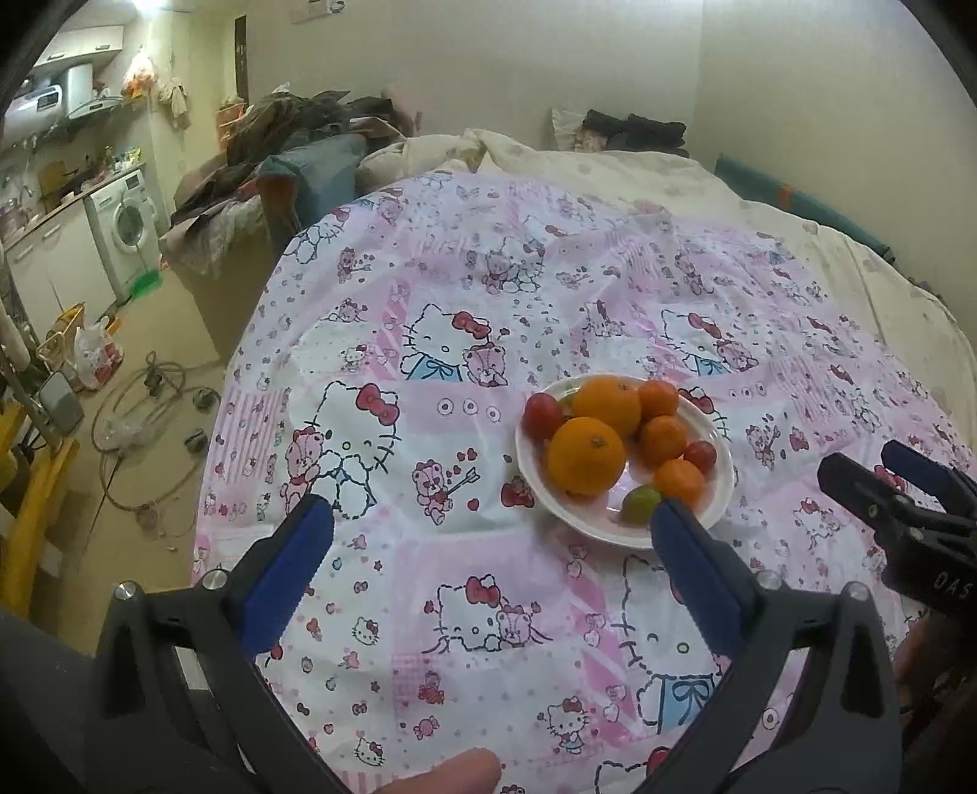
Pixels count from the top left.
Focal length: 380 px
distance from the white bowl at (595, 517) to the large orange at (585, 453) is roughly 0.054 m
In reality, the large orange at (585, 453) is 0.061 m wide.
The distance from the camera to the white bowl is 0.274 m.
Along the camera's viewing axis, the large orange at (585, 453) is 0.266 m out.
